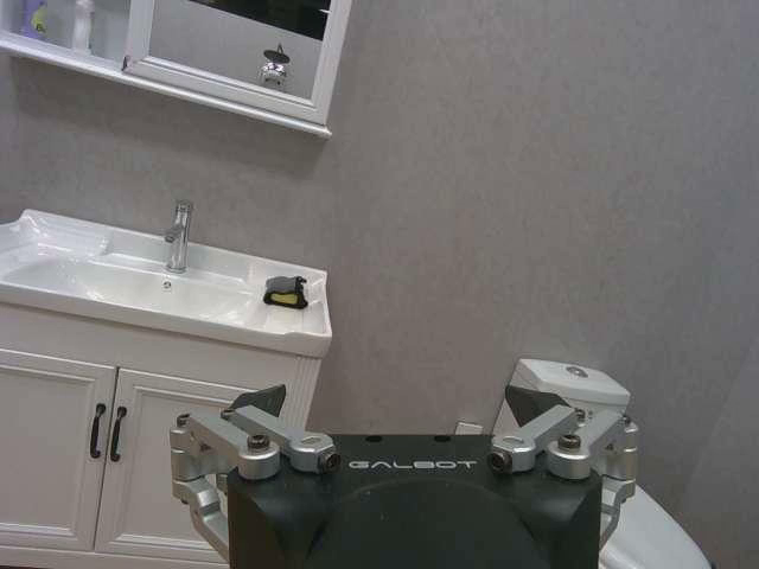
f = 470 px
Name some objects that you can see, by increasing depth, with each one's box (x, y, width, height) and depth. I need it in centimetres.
1. white bathroom cabinet: [0, 302, 320, 267]; 88.2 cm
2. white bathroom cabinet: [0, 0, 352, 138]; 106.2 cm
3. white sink: [0, 210, 332, 147]; 106.4 cm
4. chrome faucet: [164, 199, 29, 74]; 113.9 cm
5. white toilet: [493, 359, 217, 210]; 118.7 cm

